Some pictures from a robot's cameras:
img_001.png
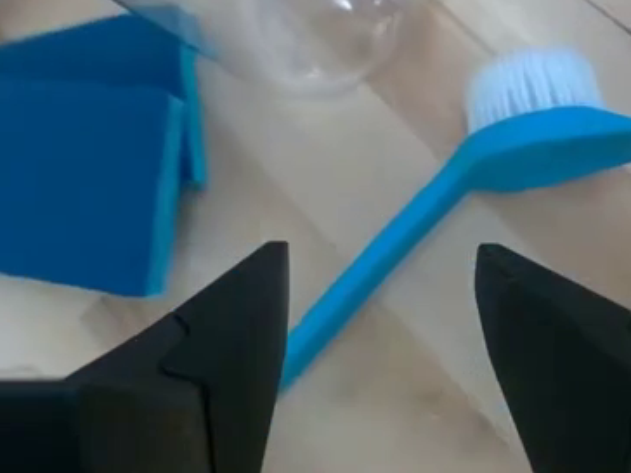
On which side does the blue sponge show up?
Left.
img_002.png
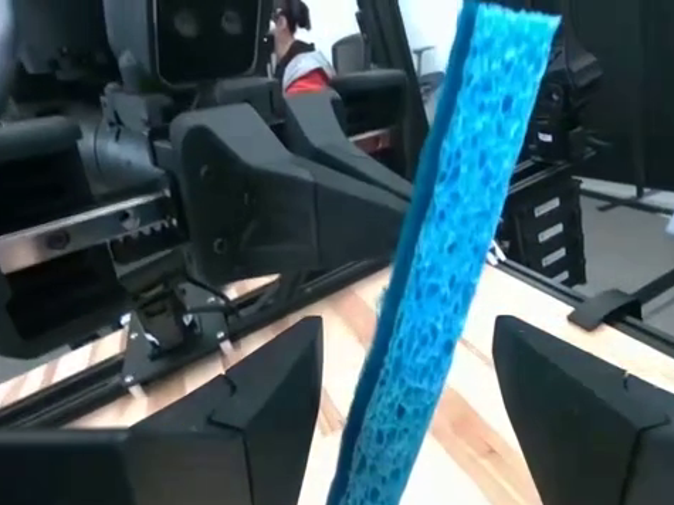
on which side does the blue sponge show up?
Right.
